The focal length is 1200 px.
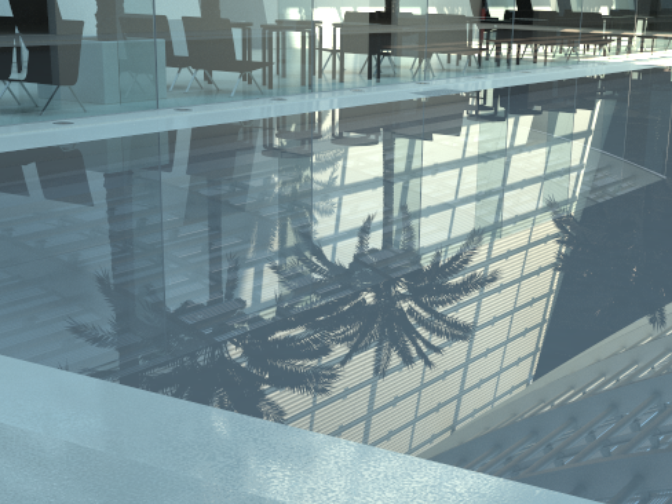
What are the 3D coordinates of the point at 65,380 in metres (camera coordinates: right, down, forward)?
(-0.96, 0.46, 4.31)

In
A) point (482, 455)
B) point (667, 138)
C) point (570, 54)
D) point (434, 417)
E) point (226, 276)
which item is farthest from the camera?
point (570, 54)

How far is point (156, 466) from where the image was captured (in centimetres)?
349

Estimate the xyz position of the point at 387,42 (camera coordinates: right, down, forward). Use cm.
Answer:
(71, -278, 1653)

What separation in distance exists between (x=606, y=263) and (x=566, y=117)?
745cm

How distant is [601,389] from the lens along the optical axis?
431 cm

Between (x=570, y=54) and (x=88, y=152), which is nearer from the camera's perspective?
(x=88, y=152)

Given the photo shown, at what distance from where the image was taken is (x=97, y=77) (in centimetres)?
1211

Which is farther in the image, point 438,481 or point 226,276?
point 226,276

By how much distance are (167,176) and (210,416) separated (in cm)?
509

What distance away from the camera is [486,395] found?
13.8 ft

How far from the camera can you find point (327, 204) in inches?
311

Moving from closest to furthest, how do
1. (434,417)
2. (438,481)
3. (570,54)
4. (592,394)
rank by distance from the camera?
(438,481)
(434,417)
(592,394)
(570,54)

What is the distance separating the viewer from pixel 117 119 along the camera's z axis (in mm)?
11971

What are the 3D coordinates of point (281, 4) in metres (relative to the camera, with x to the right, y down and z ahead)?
(-0.62, -2.84, 14.46)

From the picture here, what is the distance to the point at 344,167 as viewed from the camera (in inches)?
375

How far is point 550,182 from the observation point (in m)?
9.00

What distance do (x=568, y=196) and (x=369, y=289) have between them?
3133 mm

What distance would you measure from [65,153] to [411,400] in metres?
6.37

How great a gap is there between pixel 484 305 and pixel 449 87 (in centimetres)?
1175

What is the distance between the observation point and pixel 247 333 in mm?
4944

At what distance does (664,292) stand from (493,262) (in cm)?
97
